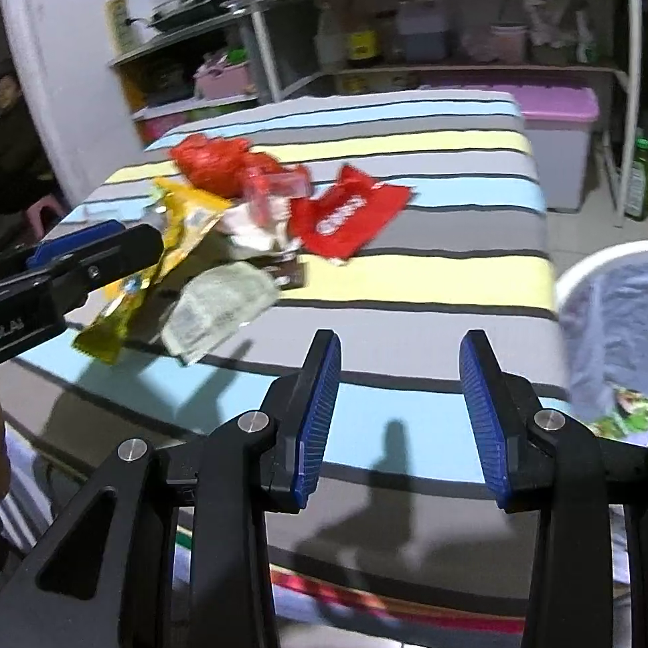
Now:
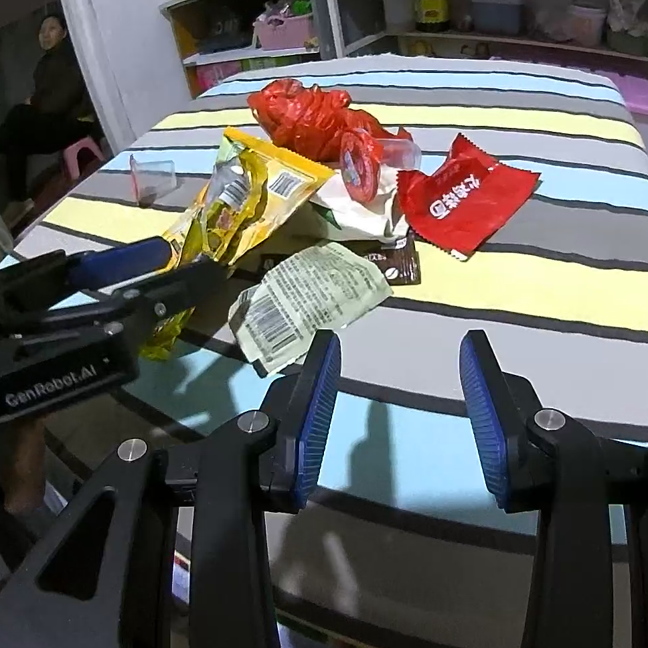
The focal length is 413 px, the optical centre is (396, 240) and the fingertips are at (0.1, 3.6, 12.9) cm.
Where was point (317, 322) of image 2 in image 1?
[224, 321]
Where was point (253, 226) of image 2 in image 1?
[173, 252]
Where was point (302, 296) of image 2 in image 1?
[212, 303]
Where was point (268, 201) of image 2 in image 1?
[185, 232]
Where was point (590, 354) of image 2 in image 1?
[437, 327]
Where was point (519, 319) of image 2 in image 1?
[380, 305]
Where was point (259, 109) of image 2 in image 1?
[178, 160]
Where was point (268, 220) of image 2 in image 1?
[183, 247]
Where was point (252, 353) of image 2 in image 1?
[175, 349]
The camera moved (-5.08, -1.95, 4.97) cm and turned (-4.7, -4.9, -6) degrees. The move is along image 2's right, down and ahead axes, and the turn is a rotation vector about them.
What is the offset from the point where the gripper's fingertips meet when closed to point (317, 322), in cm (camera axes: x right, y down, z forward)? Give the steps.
In image 1: (224, 321)
Lens distortion: too large to triangulate
Estimated depth ≈ 19.5 cm
Right of the camera = (x - centre x) · depth / focal length = (317 - 396) · 19.5 / 413 = -3.7 cm
Down from the camera = (y - centre y) · depth / focal length = (322 - 240) · 19.5 / 413 = 3.9 cm
Offset = (right, down, depth) - fingertips = (-3.7, 3.9, 19.5) - (0.1, 3.6, 12.9) = (-3.8, 0.3, 6.6) cm
Between the fingers? no
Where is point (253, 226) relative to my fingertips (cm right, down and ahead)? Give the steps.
In image 1: (173, 252)
Lens distortion: too large to triangulate
Estimated depth ≈ 20.1 cm
Right of the camera ≈ -7.3 cm
Down from the camera ≈ -0.7 cm
Offset = (right, down, depth) - fingertips = (-7.3, -0.7, 20.1) - (0.1, 3.6, 12.9) = (-7.4, -4.3, 7.2) cm
Between the fingers? no
